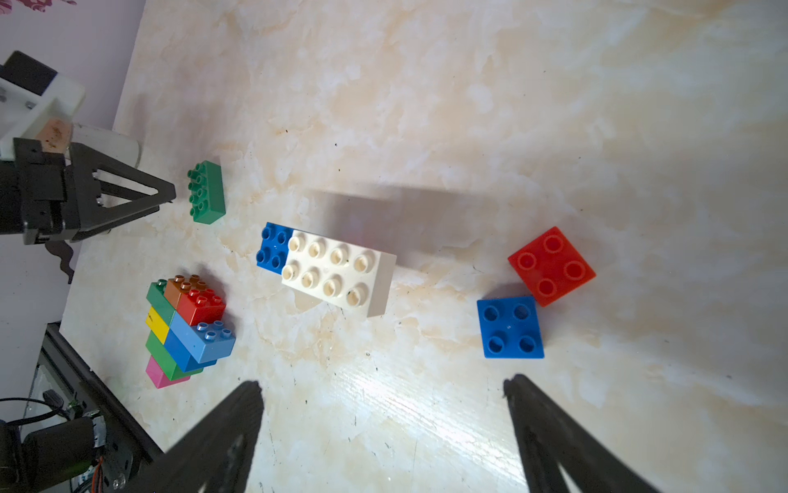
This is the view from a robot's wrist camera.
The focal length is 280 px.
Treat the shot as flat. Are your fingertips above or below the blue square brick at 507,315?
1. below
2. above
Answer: 1.
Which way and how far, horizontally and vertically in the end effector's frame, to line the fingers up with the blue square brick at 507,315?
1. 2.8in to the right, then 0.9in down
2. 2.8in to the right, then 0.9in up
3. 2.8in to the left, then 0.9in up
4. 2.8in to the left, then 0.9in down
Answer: 1.
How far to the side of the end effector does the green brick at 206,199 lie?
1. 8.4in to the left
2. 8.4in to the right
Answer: 1.
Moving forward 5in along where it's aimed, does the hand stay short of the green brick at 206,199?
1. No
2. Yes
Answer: 2.
